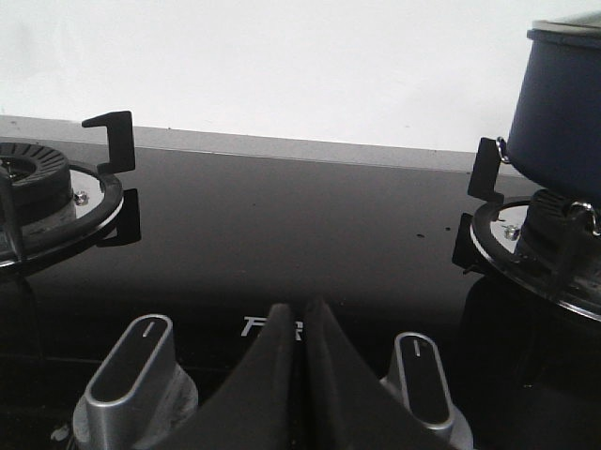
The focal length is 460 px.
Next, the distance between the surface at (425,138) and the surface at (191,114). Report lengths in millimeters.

282

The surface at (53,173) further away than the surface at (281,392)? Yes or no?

yes

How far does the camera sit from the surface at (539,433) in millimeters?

190

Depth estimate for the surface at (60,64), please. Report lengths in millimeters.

534

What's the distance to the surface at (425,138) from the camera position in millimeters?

556

